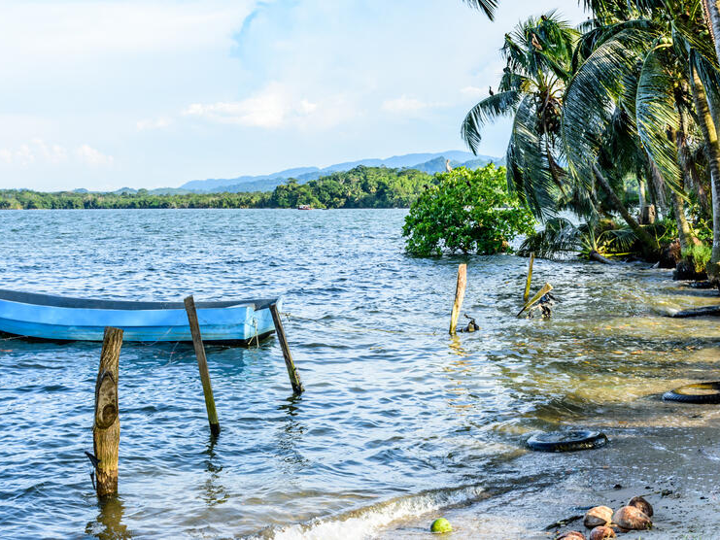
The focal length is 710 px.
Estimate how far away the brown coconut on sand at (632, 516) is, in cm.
649.6
